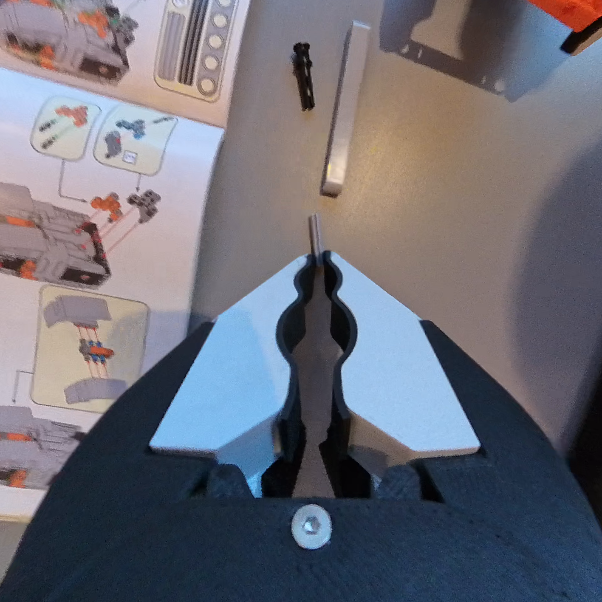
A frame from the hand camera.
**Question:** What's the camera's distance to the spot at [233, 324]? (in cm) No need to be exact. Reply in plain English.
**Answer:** The spot at [233, 324] lies at roughly 10 cm from the camera.

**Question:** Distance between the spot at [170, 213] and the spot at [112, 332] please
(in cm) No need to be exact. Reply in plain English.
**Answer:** The spot at [112, 332] lies at a distance from the spot at [170, 213] of about 6 cm.

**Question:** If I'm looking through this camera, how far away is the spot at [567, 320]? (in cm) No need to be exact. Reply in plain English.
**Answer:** The range from the camera to the spot at [567, 320] is 17 cm.

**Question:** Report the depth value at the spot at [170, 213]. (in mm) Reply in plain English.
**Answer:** Looking through the camera, the spot at [170, 213] is about 134 mm away.

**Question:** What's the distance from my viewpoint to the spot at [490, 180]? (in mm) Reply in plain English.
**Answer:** In camera coordinates, the spot at [490, 180] has a depth of 157 mm.

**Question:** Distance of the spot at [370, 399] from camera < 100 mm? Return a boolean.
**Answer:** True

